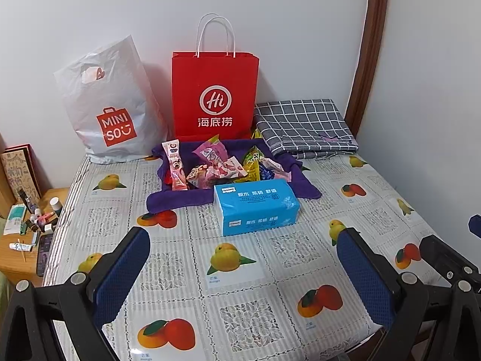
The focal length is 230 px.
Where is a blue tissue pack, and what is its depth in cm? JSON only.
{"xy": [256, 208], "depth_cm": 41.3}
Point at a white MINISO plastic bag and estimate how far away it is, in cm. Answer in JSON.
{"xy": [112, 106], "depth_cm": 47.9}
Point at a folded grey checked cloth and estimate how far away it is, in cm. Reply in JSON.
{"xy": [303, 125], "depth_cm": 74.4}
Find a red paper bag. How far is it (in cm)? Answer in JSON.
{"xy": [215, 95], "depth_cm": 58.3}
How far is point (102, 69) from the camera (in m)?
0.40
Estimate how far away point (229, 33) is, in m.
0.60
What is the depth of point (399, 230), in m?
0.44
